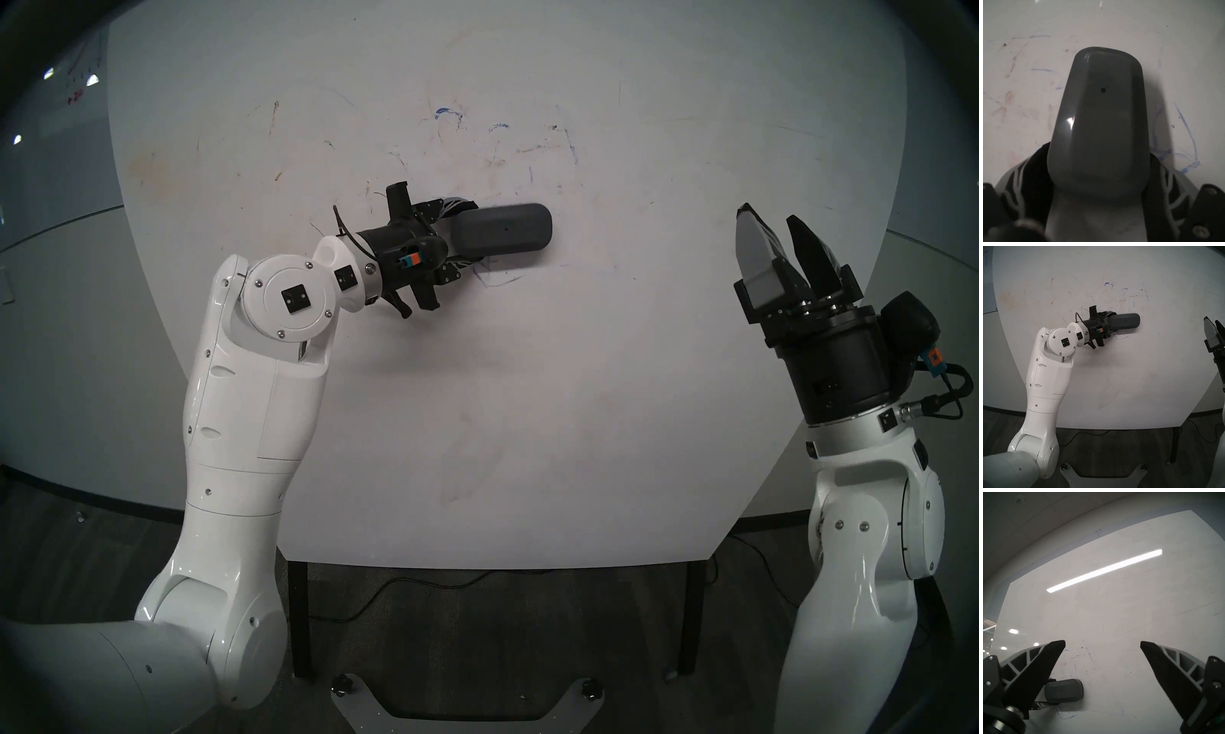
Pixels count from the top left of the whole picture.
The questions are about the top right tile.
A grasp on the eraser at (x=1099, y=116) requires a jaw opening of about 59 millimeters.
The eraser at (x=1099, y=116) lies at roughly 99 millimeters from the camera.
